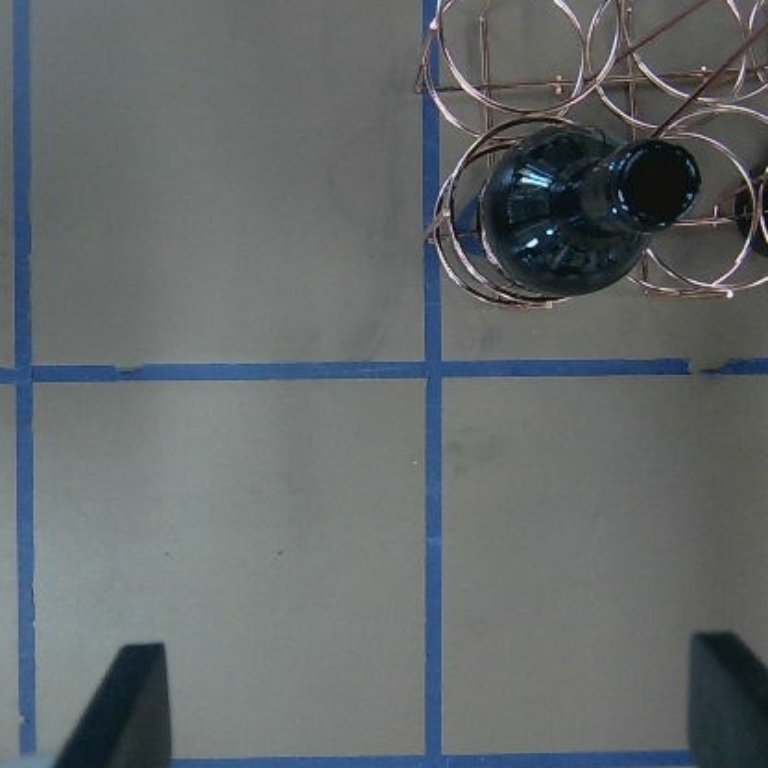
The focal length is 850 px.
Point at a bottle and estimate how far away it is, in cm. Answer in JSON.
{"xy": [589, 181], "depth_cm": 28.7}
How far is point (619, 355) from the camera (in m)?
0.515
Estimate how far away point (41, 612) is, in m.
0.512
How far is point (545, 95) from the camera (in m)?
0.512
